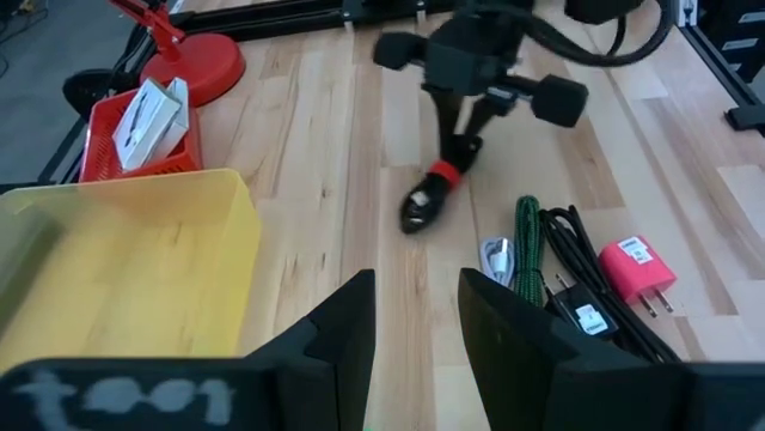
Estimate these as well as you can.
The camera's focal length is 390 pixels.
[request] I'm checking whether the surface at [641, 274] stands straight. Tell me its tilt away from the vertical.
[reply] 82 deg.
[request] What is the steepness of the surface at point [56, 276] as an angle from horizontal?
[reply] 4 deg.
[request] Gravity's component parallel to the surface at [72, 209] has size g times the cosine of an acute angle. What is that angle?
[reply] 7 deg.
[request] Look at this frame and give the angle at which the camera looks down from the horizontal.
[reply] 54 deg.
